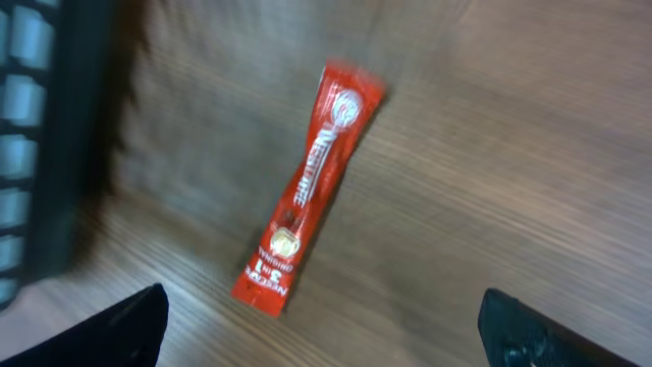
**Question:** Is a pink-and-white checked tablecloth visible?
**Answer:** no

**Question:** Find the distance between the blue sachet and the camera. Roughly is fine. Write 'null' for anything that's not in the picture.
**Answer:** null

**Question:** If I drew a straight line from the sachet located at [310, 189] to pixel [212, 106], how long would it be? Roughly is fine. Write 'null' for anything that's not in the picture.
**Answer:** About 3 in apart.

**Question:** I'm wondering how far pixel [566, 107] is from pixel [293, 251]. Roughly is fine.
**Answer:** 6 in or so.

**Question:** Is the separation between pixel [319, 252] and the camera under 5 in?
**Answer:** no

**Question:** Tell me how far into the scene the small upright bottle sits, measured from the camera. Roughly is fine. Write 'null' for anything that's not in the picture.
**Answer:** null

